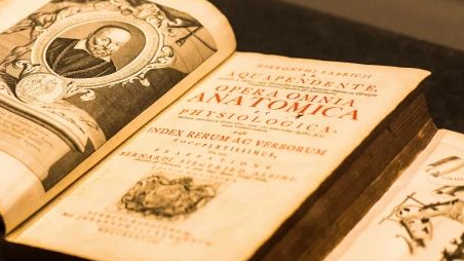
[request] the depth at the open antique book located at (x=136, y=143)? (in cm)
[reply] Close to 128.4cm.
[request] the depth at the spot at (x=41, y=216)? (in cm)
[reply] Close to 119.9cm.
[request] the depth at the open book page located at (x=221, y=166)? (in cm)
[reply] Close to 120.9cm.
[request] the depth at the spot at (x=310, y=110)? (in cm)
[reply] Close to 126.7cm.
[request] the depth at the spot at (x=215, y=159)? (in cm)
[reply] Close to 122.1cm.
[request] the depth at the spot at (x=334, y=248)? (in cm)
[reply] Close to 118.6cm.
